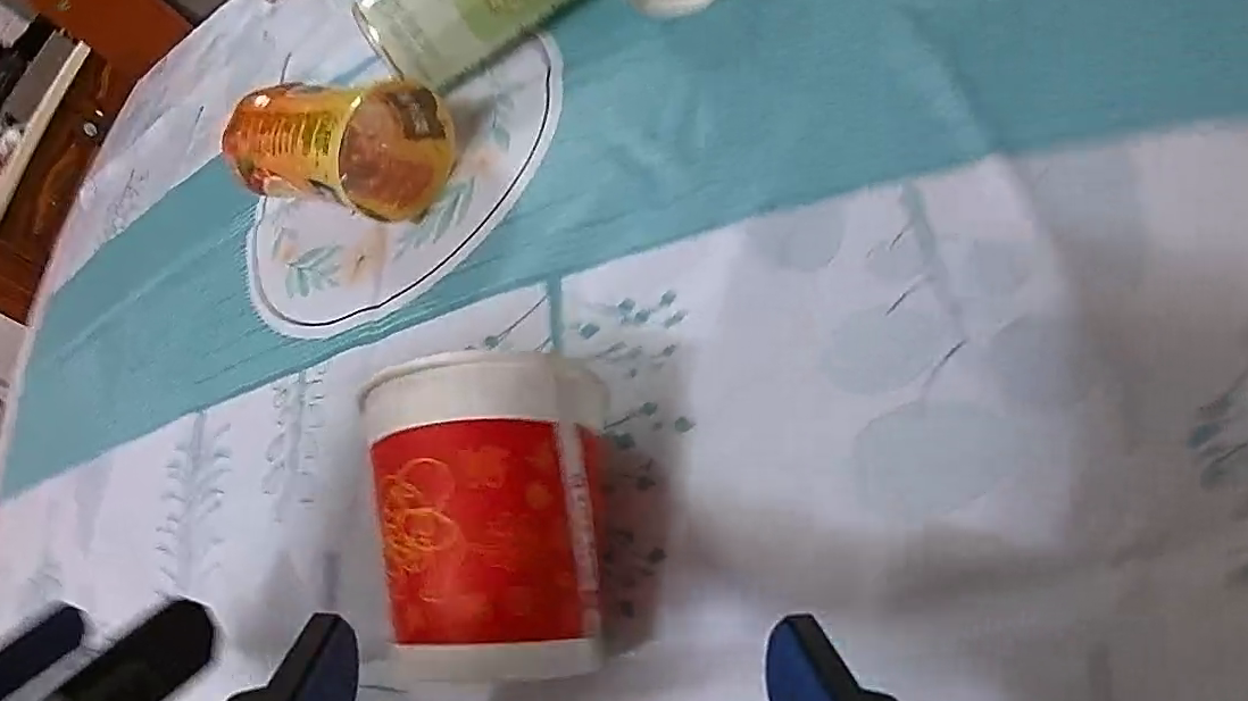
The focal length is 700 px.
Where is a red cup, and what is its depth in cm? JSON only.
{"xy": [488, 523], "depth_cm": 15.7}
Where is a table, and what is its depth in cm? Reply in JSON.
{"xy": [1070, 452], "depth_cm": 14.6}
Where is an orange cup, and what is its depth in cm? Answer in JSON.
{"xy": [338, 147], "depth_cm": 24.7}
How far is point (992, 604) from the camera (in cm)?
14.6
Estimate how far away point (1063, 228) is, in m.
0.163
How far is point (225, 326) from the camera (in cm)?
34.6
